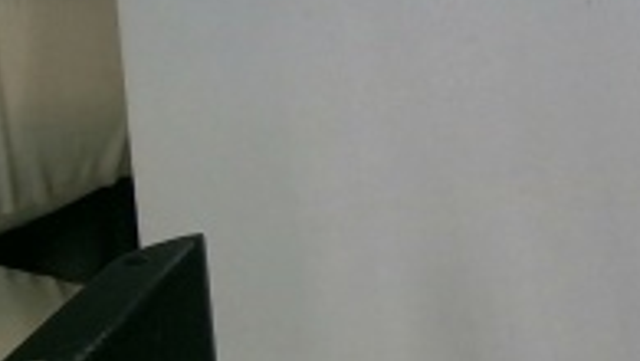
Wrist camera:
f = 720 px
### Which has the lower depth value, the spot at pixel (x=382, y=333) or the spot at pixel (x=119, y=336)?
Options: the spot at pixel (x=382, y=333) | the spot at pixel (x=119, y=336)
the spot at pixel (x=119, y=336)

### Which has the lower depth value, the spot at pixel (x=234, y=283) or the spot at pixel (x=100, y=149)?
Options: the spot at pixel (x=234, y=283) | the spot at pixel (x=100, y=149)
the spot at pixel (x=234, y=283)

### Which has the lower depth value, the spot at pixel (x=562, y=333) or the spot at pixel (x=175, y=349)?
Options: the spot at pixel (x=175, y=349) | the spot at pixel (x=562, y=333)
the spot at pixel (x=175, y=349)

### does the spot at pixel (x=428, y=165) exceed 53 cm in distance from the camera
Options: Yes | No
No

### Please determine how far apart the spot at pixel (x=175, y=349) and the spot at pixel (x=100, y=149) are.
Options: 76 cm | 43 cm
43 cm

